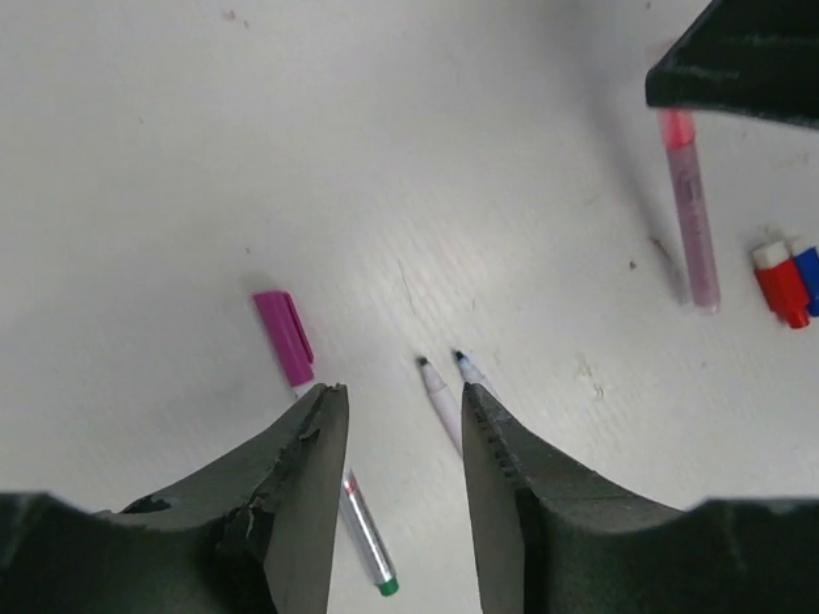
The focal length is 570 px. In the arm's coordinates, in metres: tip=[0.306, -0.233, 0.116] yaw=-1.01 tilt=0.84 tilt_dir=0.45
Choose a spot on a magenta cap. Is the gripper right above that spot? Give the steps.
Magenta cap: pixel (276, 307)
Spot straight below the gripper: (376, 352)
Error right in the image ≈ -0.042 m
Error up in the image ≈ 0.019 m
Image right, in the arm's axes = (cos(yaw), sin(yaw)) = (cos(-1.01), sin(-1.01)) = (0.532, -0.847)
Image up, in the arm's axes = (-sin(yaw), cos(yaw)) = (0.847, 0.532)
Move = error right × image right + error up × image up = -0.042 × (0.532, -0.847) + 0.019 × (0.847, 0.532) = (-0.006, 0.046) m
Goal = tip + move = (0.306, -0.233) + (-0.006, 0.046) = (0.300, -0.187) m
Length of the move = √((-0.006)² + 0.046²) = 0.046 m
Lined up (within 0.02 m)? 0.046 ≥ 0.02, so no
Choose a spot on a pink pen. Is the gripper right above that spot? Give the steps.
Pink pen: pixel (677, 125)
Spot straight below the gripper: (376, 352)
Error right in the image ≈ 0.120 m
Error up in the image ≈ 0.095 m
Image right, in the arm's axes = (cos(yaw), sin(yaw)) = (cos(-1.01), sin(-1.01)) = (0.532, -0.847)
Image up, in the arm's axes = (-sin(yaw), cos(yaw)) = (0.847, 0.532)
Move = error right × image right + error up × image up = 0.120 × (0.532, -0.847) + 0.095 × (0.847, 0.532) = (0.144, -0.051) m
Goal = tip + move = (0.306, -0.233) + (0.144, -0.051) = (0.450, -0.284) m
Length of the move = √(0.144² + (-0.051)²) = 0.153 m
Lined up (within 0.02 m)? 0.153 ≥ 0.02, so no
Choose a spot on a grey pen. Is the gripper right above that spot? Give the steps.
Grey pen: pixel (353, 505)
Spot straight below the gripper: (376, 352)
Error right in the image ≈ -0.010 m
Error up in the image ≈ -0.065 m
Image right, in the arm's axes = (cos(yaw), sin(yaw)) = (cos(-1.01), sin(-1.01)) = (0.532, -0.847)
Image up, in the arm's axes = (-sin(yaw), cos(yaw)) = (0.847, 0.532)
Move = error right × image right + error up × image up = -0.010 × (0.532, -0.847) + (-0.065) × (0.847, 0.532) = (-0.060, -0.026) m
Goal = tip + move = (0.306, -0.233) + (-0.060, -0.026) = (0.246, -0.259) m
Length of the move = √((-0.060)² + (-0.026)²) = 0.065 m
Lined up (within 0.02 m)? 0.065 ≥ 0.02, so no
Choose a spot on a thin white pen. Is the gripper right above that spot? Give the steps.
Thin white pen: pixel (445, 403)
Spot straight below the gripper: (376, 352)
Error right in the image ≈ 0.031 m
Error up in the image ≈ -0.023 m
Image right, in the arm's axes = (cos(yaw), sin(yaw)) = (cos(-1.01), sin(-1.01)) = (0.532, -0.847)
Image up, in the arm's axes = (-sin(yaw), cos(yaw)) = (0.847, 0.532)
Move = error right × image right + error up × image up = 0.031 × (0.532, -0.847) + (-0.023) × (0.847, 0.532) = (-0.003, -0.038) m
Goal = tip + move = (0.306, -0.233) + (-0.003, -0.038) = (0.303, -0.271) m
Length of the move = √((-0.003)² + (-0.038)²) = 0.038 m
Lined up (within 0.02 m)? 0.038 ≥ 0.02, so no
